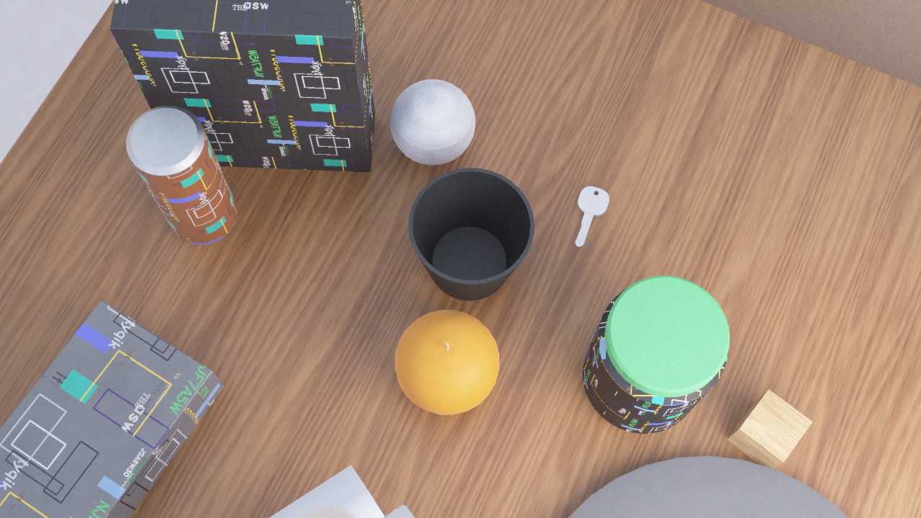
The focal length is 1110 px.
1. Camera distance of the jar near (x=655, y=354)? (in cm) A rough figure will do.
About 72 centimetres.
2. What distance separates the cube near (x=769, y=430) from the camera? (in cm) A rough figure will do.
About 78 centimetres.
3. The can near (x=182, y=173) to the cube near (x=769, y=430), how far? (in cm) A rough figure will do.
About 44 centimetres.
